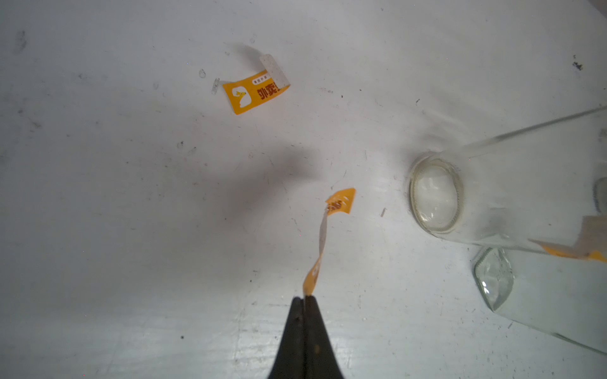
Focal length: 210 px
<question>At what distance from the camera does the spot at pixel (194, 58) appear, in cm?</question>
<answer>Close to 14.3 centimetres.</answer>
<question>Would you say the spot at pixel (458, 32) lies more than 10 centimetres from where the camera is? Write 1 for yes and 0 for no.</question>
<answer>1</answer>
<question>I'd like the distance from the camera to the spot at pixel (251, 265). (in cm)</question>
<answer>About 14.1 centimetres.</answer>
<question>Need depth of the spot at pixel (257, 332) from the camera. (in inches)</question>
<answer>Looks like 5.4 inches.</answer>
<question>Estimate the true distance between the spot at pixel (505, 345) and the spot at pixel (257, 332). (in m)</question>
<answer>I get 0.253 metres.</answer>
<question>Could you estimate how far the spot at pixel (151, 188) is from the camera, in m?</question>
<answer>That's 0.127 metres.</answer>
